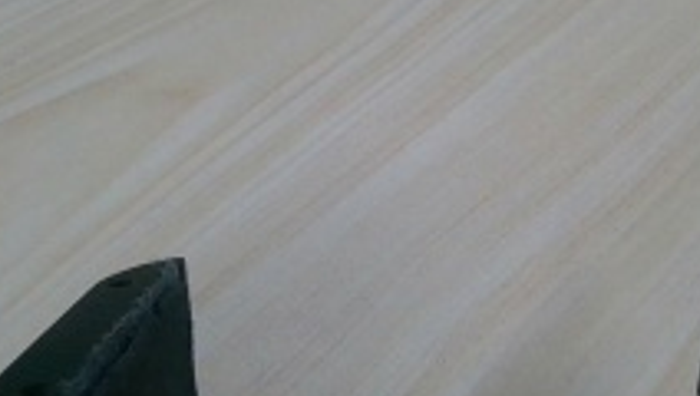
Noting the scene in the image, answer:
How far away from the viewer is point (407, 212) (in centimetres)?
17.6

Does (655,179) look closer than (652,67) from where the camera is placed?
Yes

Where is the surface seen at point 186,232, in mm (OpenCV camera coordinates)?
(-38, 8, 170)

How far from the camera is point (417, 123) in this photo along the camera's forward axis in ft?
0.637

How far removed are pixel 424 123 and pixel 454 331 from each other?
0.203 ft

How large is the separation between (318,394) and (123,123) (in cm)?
8.9

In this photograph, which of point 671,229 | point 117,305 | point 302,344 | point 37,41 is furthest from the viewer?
point 37,41

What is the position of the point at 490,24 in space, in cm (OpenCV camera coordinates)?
(4.3, -5.2, 22.0)

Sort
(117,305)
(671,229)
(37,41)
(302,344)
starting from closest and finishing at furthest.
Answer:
(117,305) → (302,344) → (671,229) → (37,41)

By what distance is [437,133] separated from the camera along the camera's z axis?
19.2cm

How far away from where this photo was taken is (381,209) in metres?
0.177

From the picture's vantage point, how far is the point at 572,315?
0.530ft

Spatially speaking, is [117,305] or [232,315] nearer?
[117,305]

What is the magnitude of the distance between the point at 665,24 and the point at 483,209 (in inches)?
3.91

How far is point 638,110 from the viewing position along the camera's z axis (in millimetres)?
202

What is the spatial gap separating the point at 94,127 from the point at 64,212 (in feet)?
0.088

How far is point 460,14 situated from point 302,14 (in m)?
0.048

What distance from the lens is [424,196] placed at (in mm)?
180

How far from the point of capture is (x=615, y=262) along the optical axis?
17.1cm

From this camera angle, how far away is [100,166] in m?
0.180

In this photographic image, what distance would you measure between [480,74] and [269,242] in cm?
8.2

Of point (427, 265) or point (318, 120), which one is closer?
point (427, 265)

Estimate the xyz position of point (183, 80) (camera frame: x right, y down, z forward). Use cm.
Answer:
(-4.5, -3.1, 19.8)
